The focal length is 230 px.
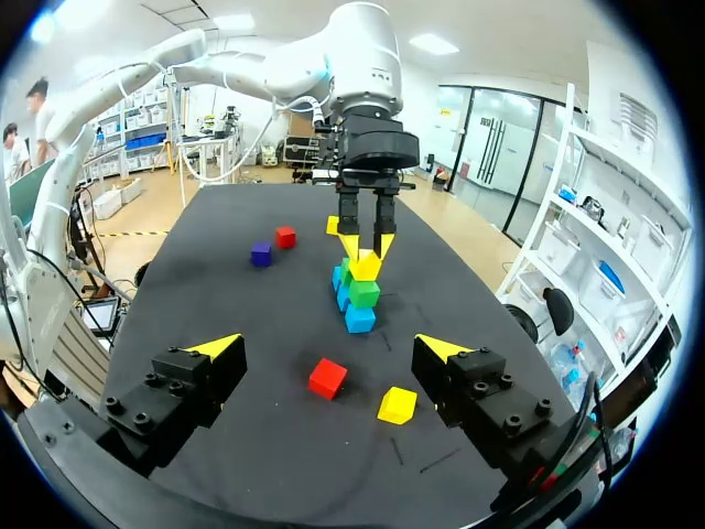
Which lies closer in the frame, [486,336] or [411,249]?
[486,336]

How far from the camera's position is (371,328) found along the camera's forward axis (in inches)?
12.36

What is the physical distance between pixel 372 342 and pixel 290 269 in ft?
0.613

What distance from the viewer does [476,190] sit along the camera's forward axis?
348.9cm

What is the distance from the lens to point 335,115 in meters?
0.264

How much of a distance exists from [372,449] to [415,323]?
0.659 ft

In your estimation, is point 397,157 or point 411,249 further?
point 411,249

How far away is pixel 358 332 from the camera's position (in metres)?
0.305

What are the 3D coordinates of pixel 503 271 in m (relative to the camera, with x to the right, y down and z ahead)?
(1.749, 0.156, 1.991)

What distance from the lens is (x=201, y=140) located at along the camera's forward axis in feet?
5.486

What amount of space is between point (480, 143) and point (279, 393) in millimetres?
4473

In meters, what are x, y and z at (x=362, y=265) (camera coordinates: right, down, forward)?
(0.032, 0.010, 0.291)

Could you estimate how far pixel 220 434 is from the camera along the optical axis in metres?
0.158

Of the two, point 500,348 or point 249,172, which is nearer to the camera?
point 500,348

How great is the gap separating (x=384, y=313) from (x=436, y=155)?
4.996m

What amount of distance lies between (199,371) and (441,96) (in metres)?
5.568

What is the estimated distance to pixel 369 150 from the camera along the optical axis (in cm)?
20.2

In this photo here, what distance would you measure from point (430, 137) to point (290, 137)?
3.073 meters

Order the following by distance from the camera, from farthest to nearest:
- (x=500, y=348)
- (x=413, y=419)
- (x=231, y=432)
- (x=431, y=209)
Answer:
(x=431, y=209) > (x=500, y=348) > (x=413, y=419) > (x=231, y=432)

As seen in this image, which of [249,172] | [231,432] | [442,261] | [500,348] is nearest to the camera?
[231,432]

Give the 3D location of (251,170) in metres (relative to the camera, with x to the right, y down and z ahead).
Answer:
(-1.377, -1.394, 3.395)

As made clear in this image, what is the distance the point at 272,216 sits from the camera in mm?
545

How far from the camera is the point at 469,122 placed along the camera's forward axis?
10.784 ft
